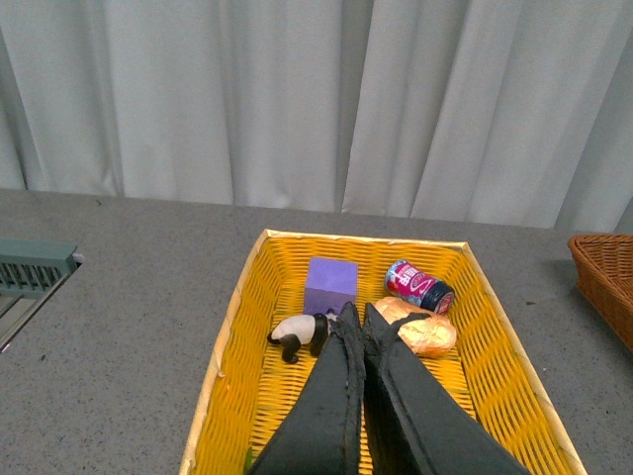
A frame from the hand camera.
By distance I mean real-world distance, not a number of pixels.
> need distance the spot at pixel (343, 347) to the spot at pixel (464, 433)
A rough figure will do.
Approximately 27 mm.
> Give a pixel on a yellow tray, and its distance along the optical axis in mm.
(228, 347), 373 mm
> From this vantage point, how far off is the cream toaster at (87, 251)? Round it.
Not in view.
